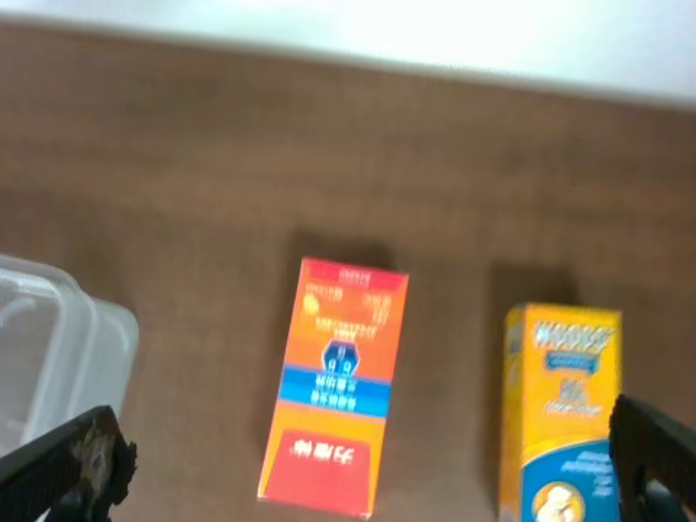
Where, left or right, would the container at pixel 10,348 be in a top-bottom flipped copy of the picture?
left
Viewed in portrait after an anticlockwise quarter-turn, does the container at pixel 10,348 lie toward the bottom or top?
bottom
